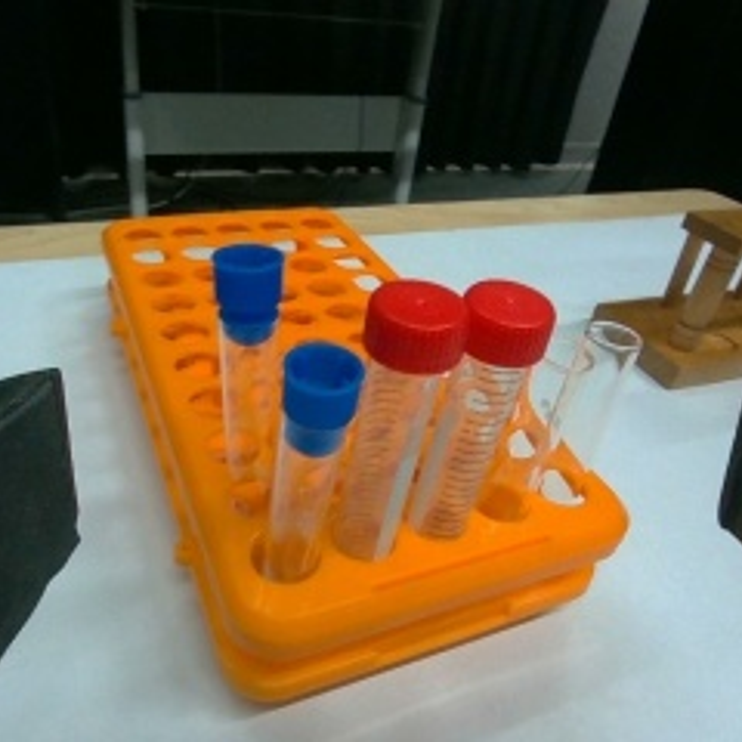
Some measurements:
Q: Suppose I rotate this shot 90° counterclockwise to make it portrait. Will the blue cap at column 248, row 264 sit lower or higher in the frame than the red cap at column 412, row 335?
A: lower
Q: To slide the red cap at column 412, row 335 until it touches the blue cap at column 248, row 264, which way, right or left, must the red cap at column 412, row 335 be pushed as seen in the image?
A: left
